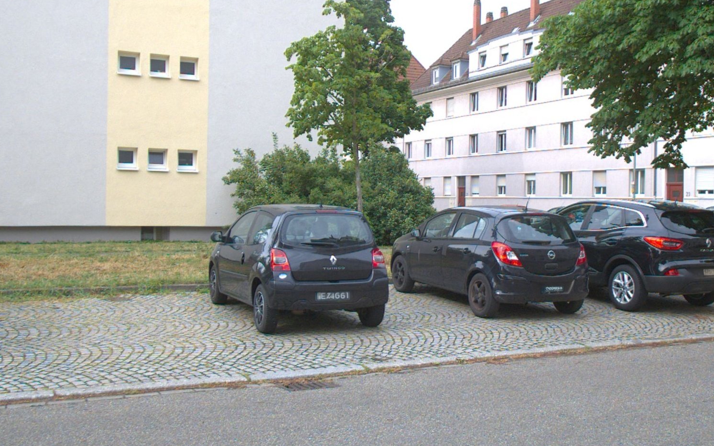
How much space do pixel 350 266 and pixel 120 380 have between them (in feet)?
10.4

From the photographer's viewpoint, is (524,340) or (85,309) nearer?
(524,340)

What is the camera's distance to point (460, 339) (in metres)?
9.18

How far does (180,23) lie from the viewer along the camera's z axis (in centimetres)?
2416

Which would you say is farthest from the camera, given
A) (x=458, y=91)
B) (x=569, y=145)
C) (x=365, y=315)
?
(x=458, y=91)

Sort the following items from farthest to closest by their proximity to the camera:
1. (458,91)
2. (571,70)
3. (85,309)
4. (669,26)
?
(458,91), (571,70), (669,26), (85,309)

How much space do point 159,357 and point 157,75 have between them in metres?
17.7

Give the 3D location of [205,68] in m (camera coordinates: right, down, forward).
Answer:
(-4.80, -4.67, 24.51)

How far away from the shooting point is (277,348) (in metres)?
8.68

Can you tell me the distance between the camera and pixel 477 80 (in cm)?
5675

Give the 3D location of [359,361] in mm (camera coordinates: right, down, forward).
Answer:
(26, 1397, 8205)

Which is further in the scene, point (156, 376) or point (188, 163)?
point (188, 163)

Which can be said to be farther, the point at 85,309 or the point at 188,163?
the point at 188,163

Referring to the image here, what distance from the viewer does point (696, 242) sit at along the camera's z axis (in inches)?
440

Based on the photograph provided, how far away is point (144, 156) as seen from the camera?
23.8 meters

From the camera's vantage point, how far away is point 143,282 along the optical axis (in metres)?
12.5

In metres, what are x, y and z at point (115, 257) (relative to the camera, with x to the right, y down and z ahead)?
(-5.51, 0.75, 17.87)

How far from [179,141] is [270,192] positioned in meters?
3.64

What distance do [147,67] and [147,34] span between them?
0.95 metres

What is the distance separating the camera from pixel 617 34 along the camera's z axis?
1587 cm

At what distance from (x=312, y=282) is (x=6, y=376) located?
11.2 feet

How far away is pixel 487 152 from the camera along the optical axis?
56336 mm

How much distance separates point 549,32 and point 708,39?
5.09 metres
